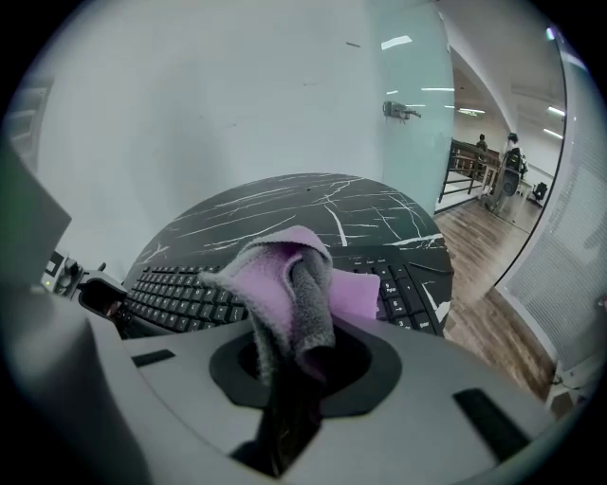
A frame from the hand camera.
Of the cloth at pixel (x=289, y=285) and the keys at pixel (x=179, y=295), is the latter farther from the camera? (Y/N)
Y.
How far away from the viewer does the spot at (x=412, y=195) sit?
86 cm.
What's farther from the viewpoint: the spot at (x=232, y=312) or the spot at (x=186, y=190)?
The spot at (x=186, y=190).
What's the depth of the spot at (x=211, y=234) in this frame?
29 cm.
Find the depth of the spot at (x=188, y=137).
44 cm.
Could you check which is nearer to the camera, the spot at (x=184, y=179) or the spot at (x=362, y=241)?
The spot at (x=362, y=241).
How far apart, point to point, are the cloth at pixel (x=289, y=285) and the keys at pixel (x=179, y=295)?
17 cm.
